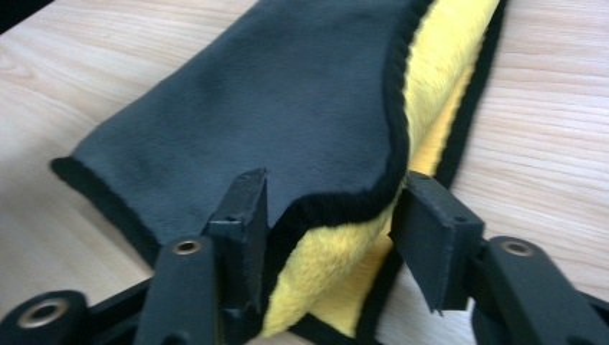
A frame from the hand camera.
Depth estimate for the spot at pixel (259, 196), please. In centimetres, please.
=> Roughly 8.1 centimetres.
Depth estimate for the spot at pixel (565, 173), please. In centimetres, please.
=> Roughly 13.3 centimetres.
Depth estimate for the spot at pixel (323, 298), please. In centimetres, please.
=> Roughly 12.7 centimetres.
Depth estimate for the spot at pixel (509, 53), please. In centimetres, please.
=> Roughly 17.8 centimetres.
